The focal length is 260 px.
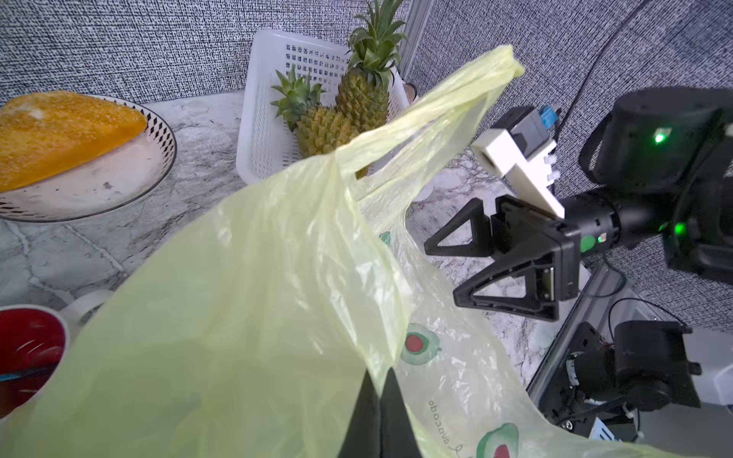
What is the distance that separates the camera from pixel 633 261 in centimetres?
54.5

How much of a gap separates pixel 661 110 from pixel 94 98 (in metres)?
0.576

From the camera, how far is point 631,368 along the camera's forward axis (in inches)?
12.05

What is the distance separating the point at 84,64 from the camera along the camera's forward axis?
0.385 meters

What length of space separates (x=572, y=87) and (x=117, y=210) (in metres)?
0.785

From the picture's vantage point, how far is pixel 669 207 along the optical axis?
200 millimetres

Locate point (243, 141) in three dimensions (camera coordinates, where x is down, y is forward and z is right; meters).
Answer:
(-0.109, 0.326, -0.167)

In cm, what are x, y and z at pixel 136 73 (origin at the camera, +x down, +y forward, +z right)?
(-24.9, 42.6, -39.6)

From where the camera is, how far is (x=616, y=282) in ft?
1.795

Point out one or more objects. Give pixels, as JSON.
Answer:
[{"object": "red mug", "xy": [28, 348]}]

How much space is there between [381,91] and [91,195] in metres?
0.422

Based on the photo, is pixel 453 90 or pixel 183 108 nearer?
pixel 453 90

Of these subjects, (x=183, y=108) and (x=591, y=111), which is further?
(x=591, y=111)

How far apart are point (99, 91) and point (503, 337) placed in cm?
74.5

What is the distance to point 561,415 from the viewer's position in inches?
14.53

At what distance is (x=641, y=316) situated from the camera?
52.6cm

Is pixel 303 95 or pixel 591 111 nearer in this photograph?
pixel 303 95

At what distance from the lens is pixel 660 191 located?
0.192m
